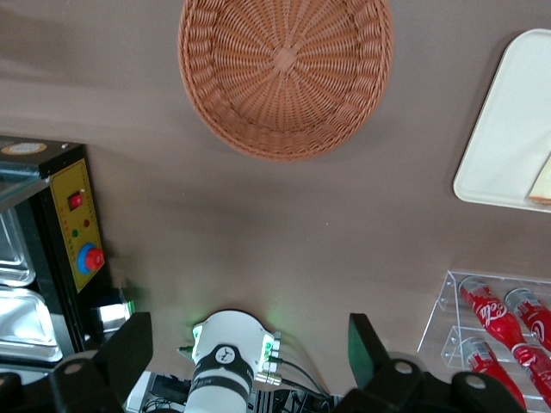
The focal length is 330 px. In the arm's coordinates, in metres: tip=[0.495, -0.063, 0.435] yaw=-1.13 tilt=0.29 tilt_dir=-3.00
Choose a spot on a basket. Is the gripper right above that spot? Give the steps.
Basket: at (284, 77)
Going straight down, the gripper lands at: (290, 133)
Gap right in the picture ≈ -0.010 m
Gap up in the picture ≈ 0.083 m
Picture right, in the arm's axes = (cos(yaw), sin(yaw)) = (cos(-1.13), sin(-1.13)) = (0.427, -0.904)
Picture up, in the arm's axes = (-sin(yaw), cos(yaw)) = (0.904, 0.427)
Move = gap right × picture right + gap up × picture up = -0.010 × (0.427, -0.904) + 0.083 × (0.904, 0.427) = (0.071, 0.044) m
Target = tip + move = (0.495, -0.063) + (0.071, 0.044) = (0.566, -0.019) m
Length of the move = √(0.071² + 0.044²) = 0.084 m
Lined up (within 0.02 m)? 0.084 ≥ 0.02, so no
